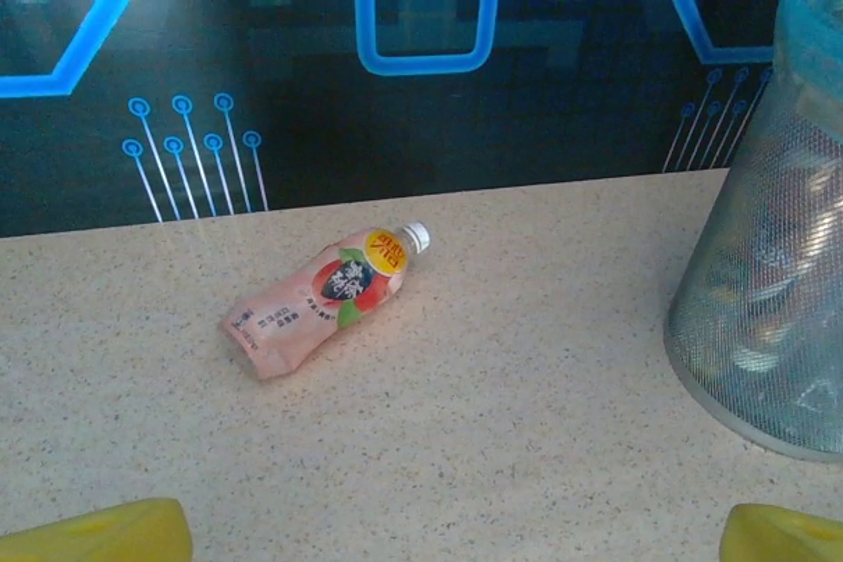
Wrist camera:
> Approaching the labelled bottle at (x=283, y=323) to sweep it over to the white cap at (x=415, y=230): come at it from the right or left, in camera terms?
Left.
> If y coordinates were measured upward from the bottom edge of the photo, which of the white cap at (x=415, y=230) or the labelled bottle at (x=283, y=323) would have the larger y?
The white cap.
> Trimming the image from the bottom edge upward, which of the labelled bottle at (x=283, y=323) or the white cap at (x=415, y=230) stays visible longer?
The white cap.
> Would the right arm have the shorter reach to the labelled bottle at (x=283, y=323), if arms stood at the photo's left and right edges?
No.
